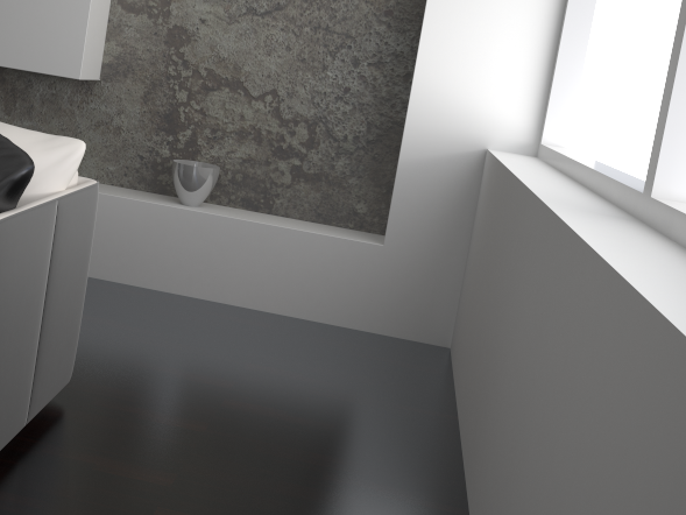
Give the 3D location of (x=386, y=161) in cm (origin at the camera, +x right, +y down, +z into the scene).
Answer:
(19, -44, 467)

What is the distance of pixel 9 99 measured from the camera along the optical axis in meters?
4.75

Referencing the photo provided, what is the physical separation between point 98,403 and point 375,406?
97 cm

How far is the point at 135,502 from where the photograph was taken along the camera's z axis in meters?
2.48

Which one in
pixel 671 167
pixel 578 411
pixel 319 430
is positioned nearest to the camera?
pixel 578 411

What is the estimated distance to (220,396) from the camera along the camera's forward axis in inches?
131

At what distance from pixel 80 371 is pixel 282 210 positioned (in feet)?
5.39

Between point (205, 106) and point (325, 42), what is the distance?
63cm

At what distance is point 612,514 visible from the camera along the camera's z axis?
1.33 meters

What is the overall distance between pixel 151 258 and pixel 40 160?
1900mm

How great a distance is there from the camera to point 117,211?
4.52 m

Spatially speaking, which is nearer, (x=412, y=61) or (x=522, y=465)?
(x=522, y=465)

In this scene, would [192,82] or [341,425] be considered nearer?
[341,425]

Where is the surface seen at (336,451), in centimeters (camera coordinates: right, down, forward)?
(-2, 56, 306)

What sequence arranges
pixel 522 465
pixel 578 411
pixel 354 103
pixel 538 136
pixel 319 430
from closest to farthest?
pixel 578 411
pixel 522 465
pixel 319 430
pixel 538 136
pixel 354 103

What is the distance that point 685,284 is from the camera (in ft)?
4.94

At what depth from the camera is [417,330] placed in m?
4.51

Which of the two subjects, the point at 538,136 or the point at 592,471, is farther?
the point at 538,136

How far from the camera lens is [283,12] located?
459 centimetres

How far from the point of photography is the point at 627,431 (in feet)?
4.33

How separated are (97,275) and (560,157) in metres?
2.12

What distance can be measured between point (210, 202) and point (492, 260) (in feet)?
5.94

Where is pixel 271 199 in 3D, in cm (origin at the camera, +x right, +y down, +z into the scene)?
(-33, -27, 474)
